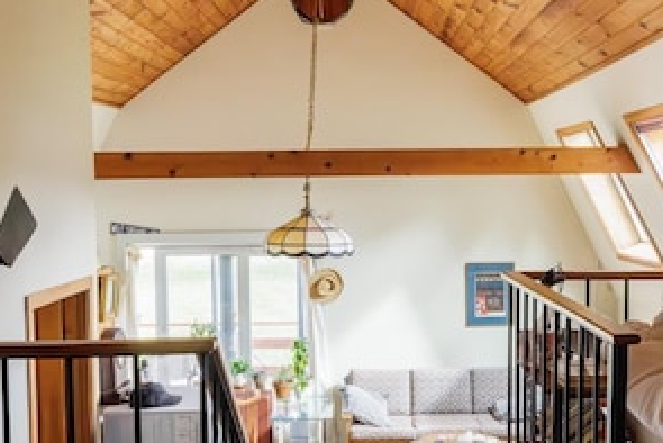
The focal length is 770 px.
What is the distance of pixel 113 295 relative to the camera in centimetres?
750

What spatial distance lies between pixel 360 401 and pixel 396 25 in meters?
3.52

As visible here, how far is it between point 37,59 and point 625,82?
3366 mm

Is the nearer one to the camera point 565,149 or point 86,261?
point 86,261

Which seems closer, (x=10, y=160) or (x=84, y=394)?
(x=10, y=160)

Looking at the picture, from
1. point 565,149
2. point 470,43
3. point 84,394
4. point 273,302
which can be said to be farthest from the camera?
point 273,302

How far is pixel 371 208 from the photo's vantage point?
7.63m

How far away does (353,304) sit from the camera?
766 centimetres

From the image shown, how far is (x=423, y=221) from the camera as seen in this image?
300 inches

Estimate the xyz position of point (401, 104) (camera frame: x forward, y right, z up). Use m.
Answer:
(7.34, 0.67, 1.10)

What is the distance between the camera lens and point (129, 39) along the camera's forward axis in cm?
587

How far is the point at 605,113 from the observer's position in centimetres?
539

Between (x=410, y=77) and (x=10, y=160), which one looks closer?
(x=10, y=160)

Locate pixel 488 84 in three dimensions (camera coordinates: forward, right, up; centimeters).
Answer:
(732, 150, 130)

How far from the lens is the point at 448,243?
7.61 metres

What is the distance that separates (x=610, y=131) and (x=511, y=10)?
4.03 ft

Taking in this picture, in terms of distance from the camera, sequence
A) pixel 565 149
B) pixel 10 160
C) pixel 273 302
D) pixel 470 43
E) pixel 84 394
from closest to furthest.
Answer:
pixel 10 160 → pixel 84 394 → pixel 565 149 → pixel 470 43 → pixel 273 302

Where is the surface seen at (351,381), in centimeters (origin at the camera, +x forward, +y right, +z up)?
(755, 21, -157)

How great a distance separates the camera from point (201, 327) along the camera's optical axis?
7.76 metres

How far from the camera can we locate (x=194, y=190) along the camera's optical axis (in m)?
7.62

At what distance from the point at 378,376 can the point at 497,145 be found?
252cm

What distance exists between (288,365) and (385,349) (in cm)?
99

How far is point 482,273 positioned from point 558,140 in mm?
1526
